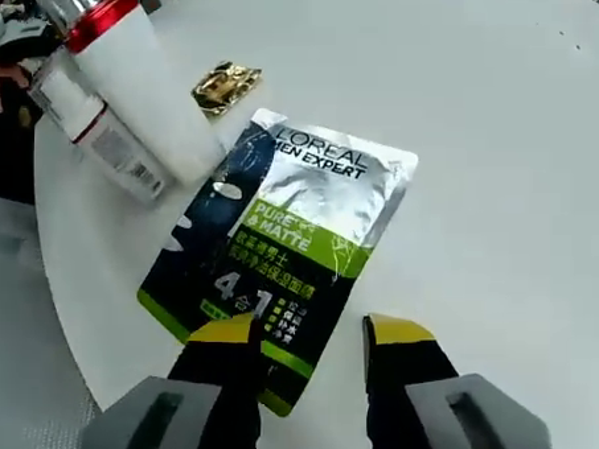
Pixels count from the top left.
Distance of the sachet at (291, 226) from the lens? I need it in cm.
The camera is 15.3 cm from the sachet at (291, 226).
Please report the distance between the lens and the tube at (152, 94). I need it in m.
I'd say 0.115 m.
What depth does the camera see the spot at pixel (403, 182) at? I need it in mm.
150 mm.
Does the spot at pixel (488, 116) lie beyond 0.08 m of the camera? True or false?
true
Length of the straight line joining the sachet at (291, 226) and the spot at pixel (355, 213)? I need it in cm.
~3.5 cm
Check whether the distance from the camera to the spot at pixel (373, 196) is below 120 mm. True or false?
false
